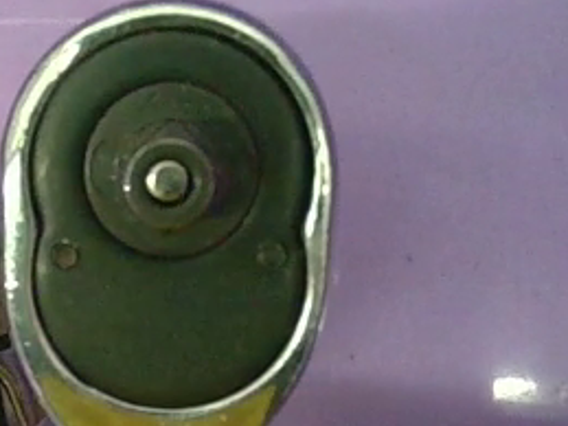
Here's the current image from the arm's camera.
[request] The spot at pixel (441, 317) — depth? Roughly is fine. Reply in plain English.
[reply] In this image, the depth of the spot at pixel (441, 317) is roughly 11 cm.
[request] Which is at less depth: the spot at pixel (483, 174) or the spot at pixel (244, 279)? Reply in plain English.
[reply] Weighing the spot at pixel (483, 174) against the spot at pixel (244, 279) for camera distance, the nearer is the spot at pixel (244, 279).
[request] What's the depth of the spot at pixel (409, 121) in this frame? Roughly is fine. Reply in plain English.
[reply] The distance between the lens and the spot at pixel (409, 121) is 11 cm.
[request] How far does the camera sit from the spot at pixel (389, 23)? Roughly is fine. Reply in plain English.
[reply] Relative to the camera, the spot at pixel (389, 23) sits at a depth of 11 cm.
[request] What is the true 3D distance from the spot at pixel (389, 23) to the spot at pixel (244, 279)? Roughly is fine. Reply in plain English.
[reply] distance from the spot at pixel (389, 23) to the spot at pixel (244, 279) is roughly 5 cm
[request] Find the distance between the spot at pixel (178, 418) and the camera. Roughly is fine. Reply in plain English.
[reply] The spot at pixel (178, 418) lies at roughly 7 cm from the camera.
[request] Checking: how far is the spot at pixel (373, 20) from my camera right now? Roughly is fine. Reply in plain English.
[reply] The spot at pixel (373, 20) is at a depth of 11 cm.
